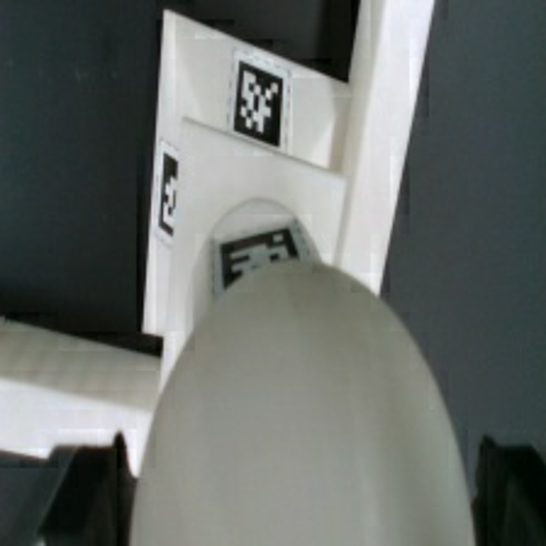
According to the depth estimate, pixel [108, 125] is 18 cm from the camera.
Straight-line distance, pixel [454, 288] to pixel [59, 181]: 20 cm.
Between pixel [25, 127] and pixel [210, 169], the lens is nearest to pixel [210, 169].
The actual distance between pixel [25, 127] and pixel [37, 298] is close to 5 cm.
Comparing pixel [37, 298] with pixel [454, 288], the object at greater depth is pixel [454, 288].
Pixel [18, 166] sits 17 cm from the camera.
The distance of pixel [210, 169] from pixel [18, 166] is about 11 cm.
